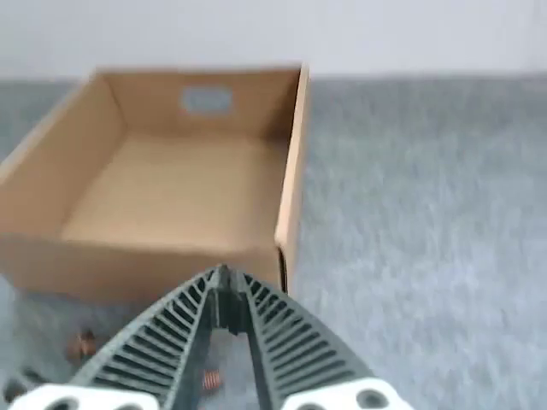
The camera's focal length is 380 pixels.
Distance, the spot at (402, 181) to the spot at (34, 185), in millimetres? Answer in JSON.
Answer:
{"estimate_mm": 260}
So which is further, the spot at (312, 54) or the spot at (479, 370)? Answer in JSON.
Answer:
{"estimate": "spot at (312, 54)"}
ok so the spot at (34, 185) and the spot at (402, 181), which one is further away from the camera in this shot
Answer in JSON.
Answer:
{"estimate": "spot at (402, 181)"}
